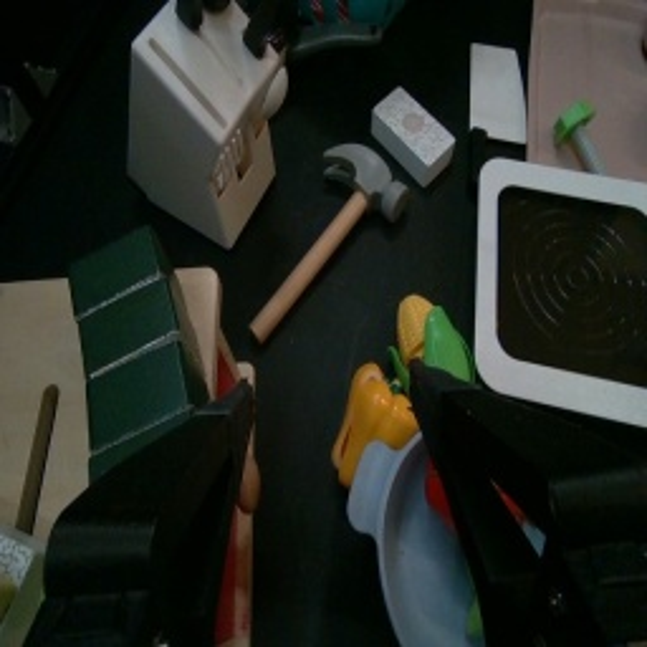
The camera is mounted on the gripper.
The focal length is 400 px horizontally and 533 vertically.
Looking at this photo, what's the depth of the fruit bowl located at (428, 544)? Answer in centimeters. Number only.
24.5
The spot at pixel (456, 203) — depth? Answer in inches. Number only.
14.1
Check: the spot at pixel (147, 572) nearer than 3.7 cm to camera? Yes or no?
no
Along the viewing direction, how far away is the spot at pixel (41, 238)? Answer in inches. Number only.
14.0
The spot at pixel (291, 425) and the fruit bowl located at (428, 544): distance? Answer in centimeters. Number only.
11.1
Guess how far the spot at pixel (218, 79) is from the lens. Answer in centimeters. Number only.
25.1
